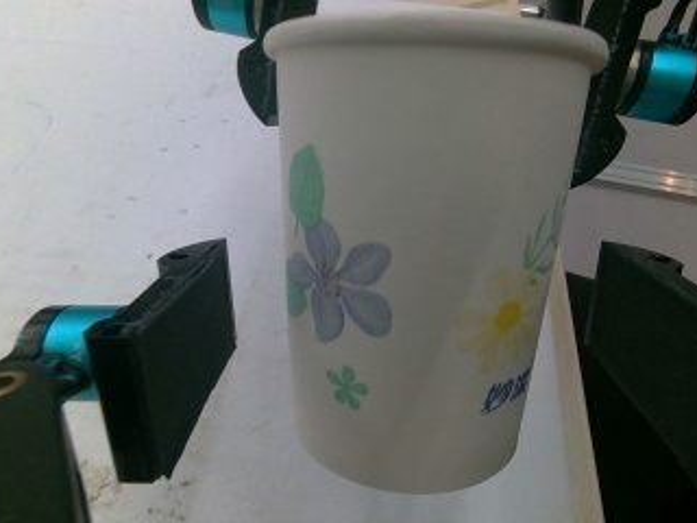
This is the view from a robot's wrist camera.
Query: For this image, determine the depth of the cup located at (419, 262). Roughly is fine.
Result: around 3 in
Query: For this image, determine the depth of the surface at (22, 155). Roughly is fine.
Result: around 11 in
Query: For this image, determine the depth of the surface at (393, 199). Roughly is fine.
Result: around 3 in
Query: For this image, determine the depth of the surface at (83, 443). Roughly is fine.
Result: around 7 in
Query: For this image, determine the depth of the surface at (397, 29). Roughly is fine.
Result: around 3 in
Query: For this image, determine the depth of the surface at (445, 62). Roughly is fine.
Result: around 3 in
